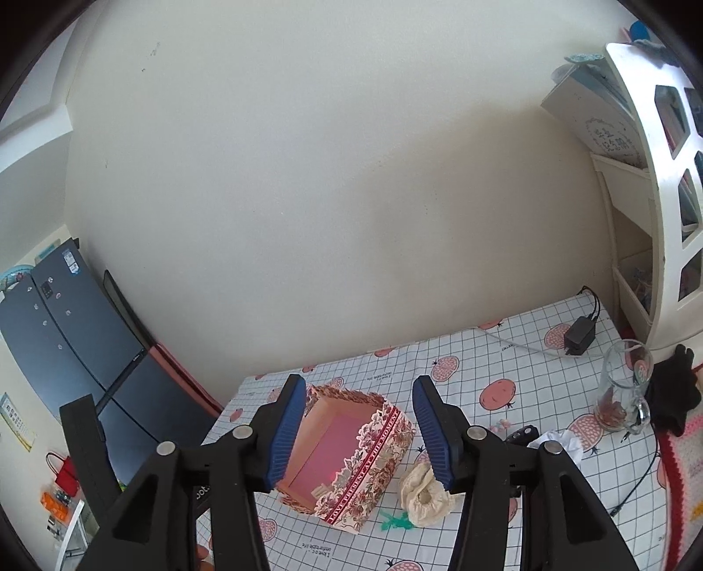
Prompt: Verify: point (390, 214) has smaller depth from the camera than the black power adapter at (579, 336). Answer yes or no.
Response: No.

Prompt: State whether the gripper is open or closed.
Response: Open

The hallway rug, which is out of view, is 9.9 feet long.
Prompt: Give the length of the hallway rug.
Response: 9.9 feet

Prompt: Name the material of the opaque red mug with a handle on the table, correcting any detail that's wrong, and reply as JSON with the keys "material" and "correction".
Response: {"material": "glass", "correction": "The mug is clear, not opaque red."}

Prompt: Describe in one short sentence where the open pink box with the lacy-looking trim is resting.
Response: It's on the table, on a white cloth with a grid and red fruit pattern.

